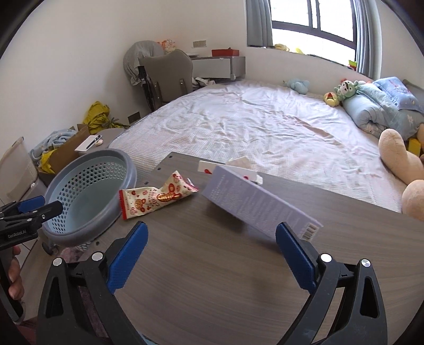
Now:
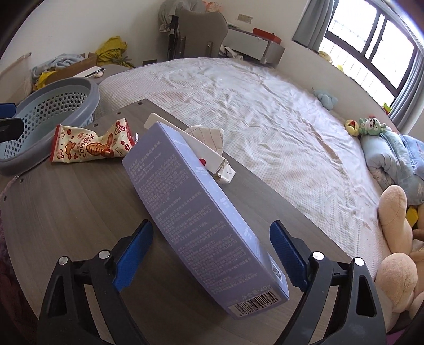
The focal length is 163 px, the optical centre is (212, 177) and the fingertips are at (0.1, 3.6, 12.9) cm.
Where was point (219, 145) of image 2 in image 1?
[249, 165]
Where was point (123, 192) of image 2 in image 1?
[199, 217]
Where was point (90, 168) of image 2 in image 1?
[165, 212]
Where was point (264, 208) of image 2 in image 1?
[289, 193]
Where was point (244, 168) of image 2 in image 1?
[265, 174]
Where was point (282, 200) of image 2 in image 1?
[299, 184]
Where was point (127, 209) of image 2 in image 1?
[208, 224]
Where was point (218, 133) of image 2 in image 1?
[246, 161]
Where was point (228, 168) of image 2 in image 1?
[258, 176]
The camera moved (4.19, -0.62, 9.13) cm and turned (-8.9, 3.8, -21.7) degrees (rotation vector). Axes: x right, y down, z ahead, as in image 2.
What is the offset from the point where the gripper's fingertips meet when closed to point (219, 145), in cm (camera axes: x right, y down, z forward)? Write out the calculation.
In image 1: (249, 165)
Lens distortion: small
Without the rotation = (249, 165) rotated by (8.9, -3.8, 21.7) degrees = (245, 153)
Disparity in x = 245 - 219 = 26 px
Pixels from centre = 245 - 212 = 33 px
Depth = (focal length * move right - pixels from centre * move ahead) / disparity = (163 * 4.19 - 33 * 9.13) / 26 = (682.97 - 301.29) / 26 = 381.68 / 26 = 14.7 cm
Right of the camera = (x - centre x) * depth / focal length = (219 - 212) * 14.7 / 163 = 0.6 cm
Down from the camera = (y - centre y) * depth / focal length = (145 - 177) * 14.7 / 163 = -2.9 cm
From the fingertips = (right, down, depth) - fingertips = (0.6, -2.9, 14.7) - (0.1, 3.6, 12.9) = (0.5, -6.5, 1.8) cm
Would closing now pinch that exact spot? no
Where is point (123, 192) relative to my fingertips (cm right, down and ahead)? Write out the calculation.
In image 1: (199, 217)
Lens distortion: too large to triangulate
Depth by eye: about 14.4 cm
Right of the camera: about -8.8 cm
Down from the camera: about 1.5 cm
From the fingertips = (right, down, depth) - fingertips = (-8.8, 1.5, 14.4) - (0.1, 3.6, 12.9) = (-8.9, -2.1, 1.5) cm
Would closing now pinch that exact spot? no
